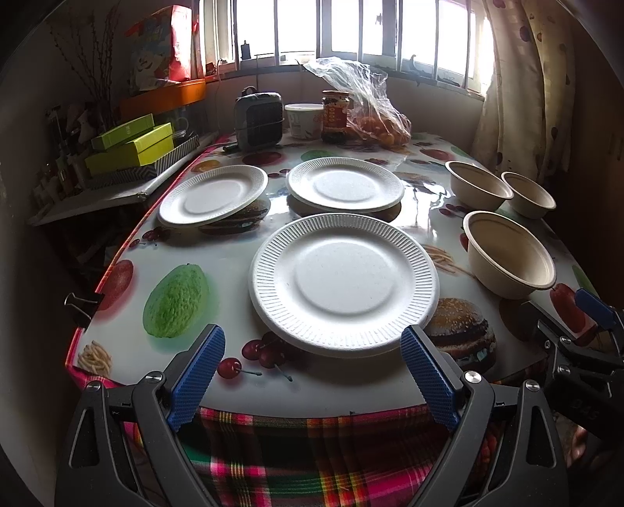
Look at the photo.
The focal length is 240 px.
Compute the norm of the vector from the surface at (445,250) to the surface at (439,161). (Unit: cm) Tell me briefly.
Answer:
Close to 37.1 cm.
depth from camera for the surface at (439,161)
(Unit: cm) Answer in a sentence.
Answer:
It's roughly 49.0 cm from the lens.
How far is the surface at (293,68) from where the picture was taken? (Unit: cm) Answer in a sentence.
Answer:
The camera is 61.2 cm from the surface at (293,68).
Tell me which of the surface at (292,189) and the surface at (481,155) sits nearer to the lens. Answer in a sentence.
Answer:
Pretty sure it's the surface at (292,189).
